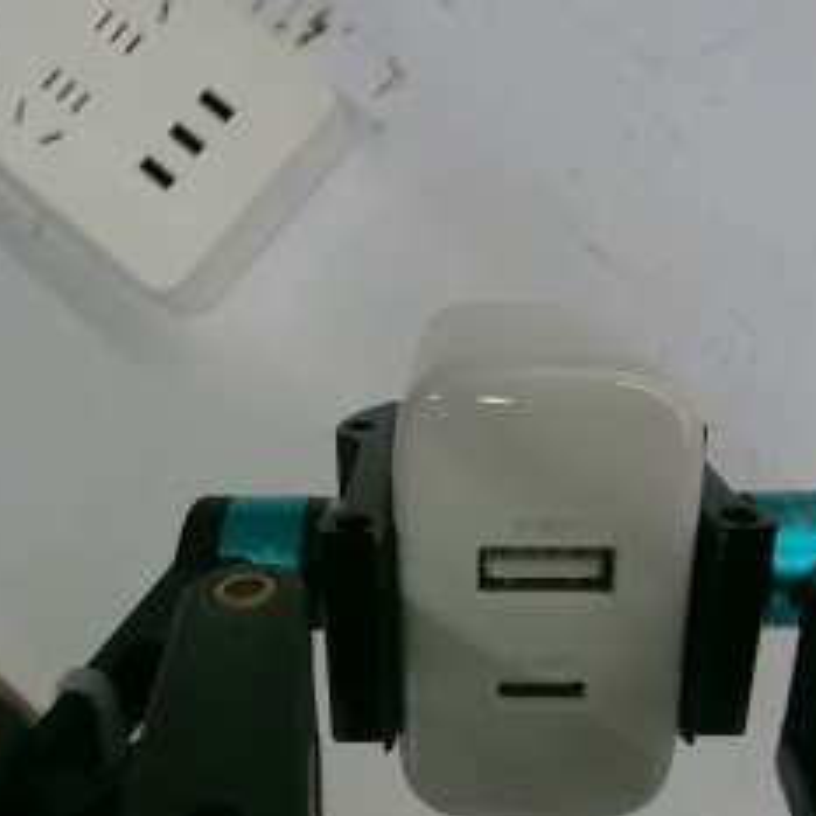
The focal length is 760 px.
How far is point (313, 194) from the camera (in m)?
0.262
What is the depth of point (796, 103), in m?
0.261
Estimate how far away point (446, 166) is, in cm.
26.2
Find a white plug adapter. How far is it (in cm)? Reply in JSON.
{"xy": [551, 429], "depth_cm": 7.6}
